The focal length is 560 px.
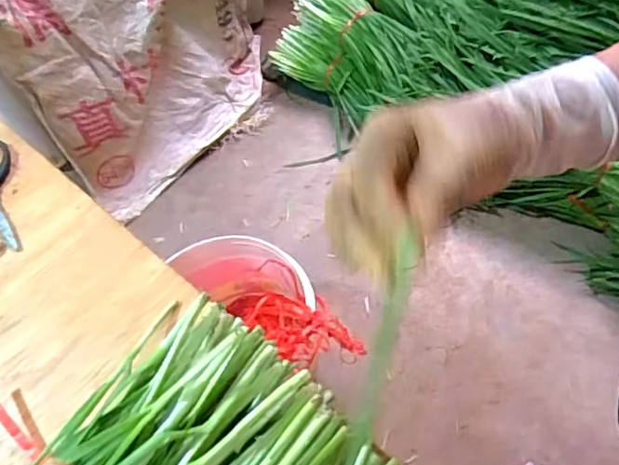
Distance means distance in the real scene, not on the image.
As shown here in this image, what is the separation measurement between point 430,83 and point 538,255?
34.8 centimetres

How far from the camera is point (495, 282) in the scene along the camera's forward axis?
2.957 feet

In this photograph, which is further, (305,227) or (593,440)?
(305,227)

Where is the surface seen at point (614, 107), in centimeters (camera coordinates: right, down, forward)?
(16.7, -6.8, 28.5)

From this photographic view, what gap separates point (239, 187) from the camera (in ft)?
3.52

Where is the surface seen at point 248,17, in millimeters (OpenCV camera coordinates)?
(-138, -490, 1232)

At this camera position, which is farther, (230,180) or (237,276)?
(230,180)

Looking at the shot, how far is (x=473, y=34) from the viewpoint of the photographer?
95.1 centimetres

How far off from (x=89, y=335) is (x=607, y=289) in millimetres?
776

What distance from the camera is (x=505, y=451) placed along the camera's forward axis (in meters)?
0.78

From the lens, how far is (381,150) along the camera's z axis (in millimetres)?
244

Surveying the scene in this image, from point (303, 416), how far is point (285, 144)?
35.08 inches

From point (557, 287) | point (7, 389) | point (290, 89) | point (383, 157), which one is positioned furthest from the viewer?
point (290, 89)

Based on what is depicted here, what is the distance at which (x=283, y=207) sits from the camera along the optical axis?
3.425 feet

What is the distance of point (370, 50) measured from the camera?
0.99 m

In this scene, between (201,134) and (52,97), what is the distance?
295 mm

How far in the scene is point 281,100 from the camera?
1.19 metres

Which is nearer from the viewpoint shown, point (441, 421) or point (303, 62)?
point (441, 421)

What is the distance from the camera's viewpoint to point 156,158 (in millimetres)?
1099

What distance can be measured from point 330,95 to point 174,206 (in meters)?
0.38

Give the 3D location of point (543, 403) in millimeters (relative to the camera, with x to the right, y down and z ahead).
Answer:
(336, 241, 804)

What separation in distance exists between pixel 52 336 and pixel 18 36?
623 mm

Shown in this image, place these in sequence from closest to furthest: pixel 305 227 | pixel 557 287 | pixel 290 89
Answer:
pixel 557 287
pixel 305 227
pixel 290 89
